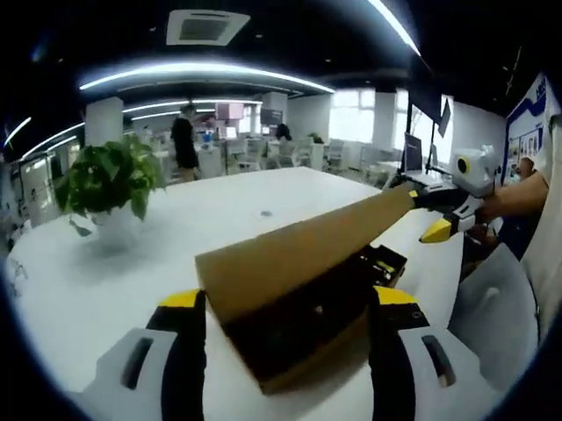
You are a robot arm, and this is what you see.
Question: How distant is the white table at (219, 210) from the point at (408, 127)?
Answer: ~117.6cm

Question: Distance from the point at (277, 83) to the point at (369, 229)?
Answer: ~627.7cm

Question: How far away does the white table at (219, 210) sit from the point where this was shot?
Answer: ~62.1cm

